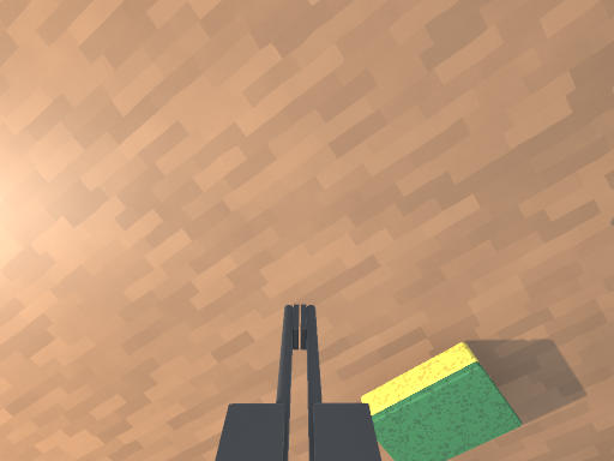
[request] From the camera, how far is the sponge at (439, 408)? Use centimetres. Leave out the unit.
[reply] 19.7
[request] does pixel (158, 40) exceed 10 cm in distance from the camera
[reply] Yes.
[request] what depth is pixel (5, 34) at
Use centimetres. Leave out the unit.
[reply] 17.6
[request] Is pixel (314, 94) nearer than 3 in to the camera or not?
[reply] No.
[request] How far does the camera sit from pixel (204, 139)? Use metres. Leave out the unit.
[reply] 0.186
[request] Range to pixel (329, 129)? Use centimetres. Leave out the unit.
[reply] 18.0
